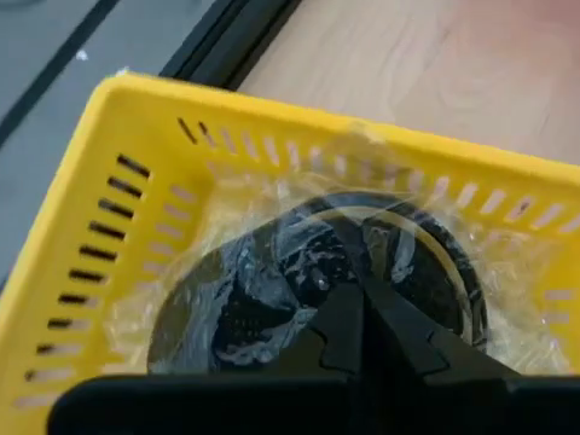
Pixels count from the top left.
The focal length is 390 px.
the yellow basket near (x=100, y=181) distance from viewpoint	0.115m
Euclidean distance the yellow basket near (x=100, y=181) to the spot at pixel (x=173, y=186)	0.029m
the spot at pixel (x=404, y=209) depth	0.102m
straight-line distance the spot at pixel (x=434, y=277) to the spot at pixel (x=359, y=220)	0.024m
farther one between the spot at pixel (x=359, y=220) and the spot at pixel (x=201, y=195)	the spot at pixel (x=201, y=195)
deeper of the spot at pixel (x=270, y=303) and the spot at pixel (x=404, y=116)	the spot at pixel (x=404, y=116)
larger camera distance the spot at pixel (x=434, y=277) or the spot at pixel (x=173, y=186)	the spot at pixel (x=173, y=186)
